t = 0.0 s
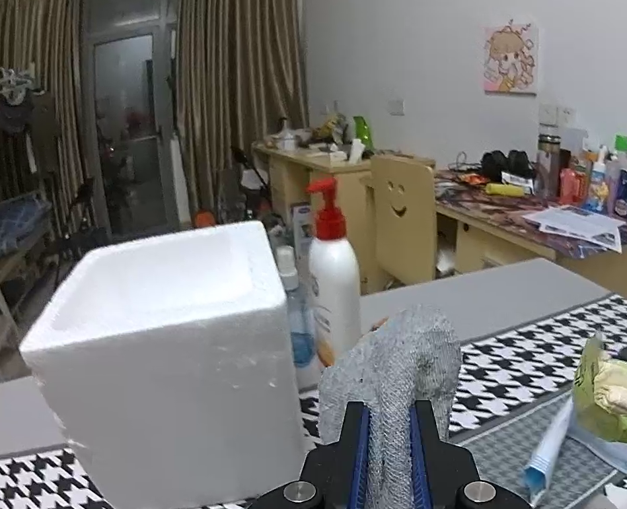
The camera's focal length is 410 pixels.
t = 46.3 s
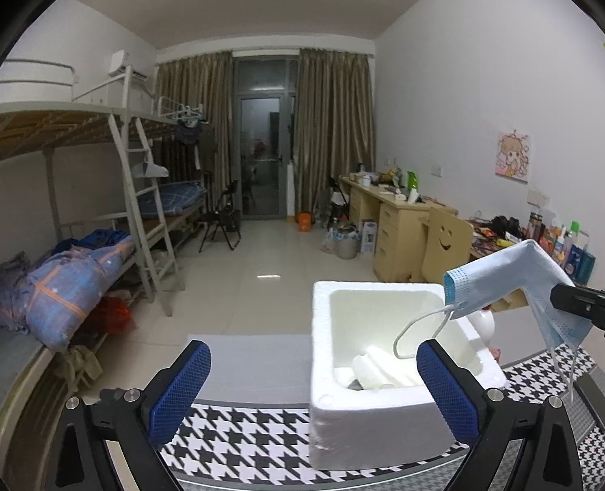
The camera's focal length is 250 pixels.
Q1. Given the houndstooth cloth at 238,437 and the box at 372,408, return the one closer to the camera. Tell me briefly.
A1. The closer one is the box.

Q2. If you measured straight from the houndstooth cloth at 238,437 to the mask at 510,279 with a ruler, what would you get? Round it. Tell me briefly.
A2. Roughly 34 cm.

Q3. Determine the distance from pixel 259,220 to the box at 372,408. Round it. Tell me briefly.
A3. Somewhere around 386 cm.

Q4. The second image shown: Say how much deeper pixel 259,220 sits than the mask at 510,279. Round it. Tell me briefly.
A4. 376 cm farther.

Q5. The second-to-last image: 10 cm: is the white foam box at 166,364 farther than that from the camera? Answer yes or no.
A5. Yes.

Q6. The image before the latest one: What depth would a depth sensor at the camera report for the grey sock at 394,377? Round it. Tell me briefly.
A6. Approximately 11 cm.

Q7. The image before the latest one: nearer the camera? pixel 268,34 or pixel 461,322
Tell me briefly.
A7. Pixel 461,322.

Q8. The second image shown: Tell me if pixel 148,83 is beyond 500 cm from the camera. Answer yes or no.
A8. No.

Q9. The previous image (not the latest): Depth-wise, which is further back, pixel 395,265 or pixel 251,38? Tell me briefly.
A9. Farther: pixel 251,38

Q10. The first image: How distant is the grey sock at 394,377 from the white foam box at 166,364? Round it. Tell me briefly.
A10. Somewhere around 16 cm.

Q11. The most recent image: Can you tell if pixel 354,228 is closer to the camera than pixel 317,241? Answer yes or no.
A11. Yes.

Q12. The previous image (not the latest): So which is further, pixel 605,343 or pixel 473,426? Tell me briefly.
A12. Pixel 605,343 is the farther one.

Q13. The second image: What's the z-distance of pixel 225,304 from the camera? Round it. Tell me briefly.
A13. Estimated at 179 cm.

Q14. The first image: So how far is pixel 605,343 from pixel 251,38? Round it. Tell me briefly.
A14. About 378 cm apart.

